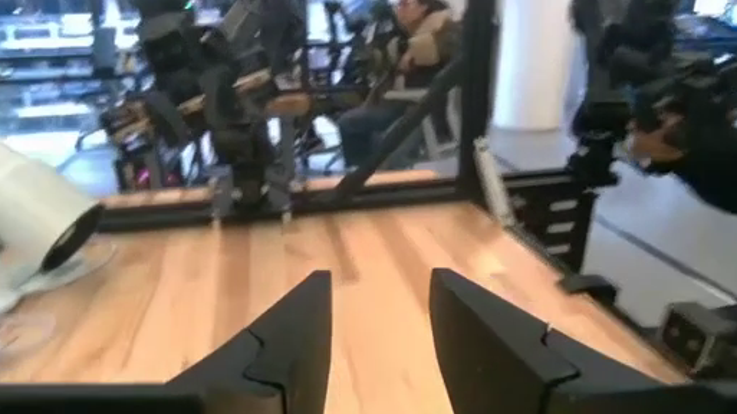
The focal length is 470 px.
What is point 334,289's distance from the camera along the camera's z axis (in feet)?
1.764

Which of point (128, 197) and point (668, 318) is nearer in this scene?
point (668, 318)

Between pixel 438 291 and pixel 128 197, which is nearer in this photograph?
pixel 438 291

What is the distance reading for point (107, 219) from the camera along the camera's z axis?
706 millimetres

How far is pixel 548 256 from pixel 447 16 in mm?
1999

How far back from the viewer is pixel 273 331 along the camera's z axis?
72 mm

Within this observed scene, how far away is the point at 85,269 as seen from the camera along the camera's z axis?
0.574 meters

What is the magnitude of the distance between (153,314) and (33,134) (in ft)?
13.447

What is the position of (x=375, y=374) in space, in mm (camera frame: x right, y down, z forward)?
(6, 147, 407)

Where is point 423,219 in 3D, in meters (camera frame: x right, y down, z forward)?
(0.083, 0.019, 0.727)

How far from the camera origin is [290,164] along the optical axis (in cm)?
71.3

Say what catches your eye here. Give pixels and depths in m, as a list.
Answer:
- table (377, 269): 0.581 m

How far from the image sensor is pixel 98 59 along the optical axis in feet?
11.657

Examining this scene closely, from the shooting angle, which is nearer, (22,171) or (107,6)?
(22,171)

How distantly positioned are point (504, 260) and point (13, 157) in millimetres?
599

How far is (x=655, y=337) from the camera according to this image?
1.422 feet

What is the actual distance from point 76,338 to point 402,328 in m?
0.329

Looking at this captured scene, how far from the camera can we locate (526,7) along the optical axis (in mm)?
4023
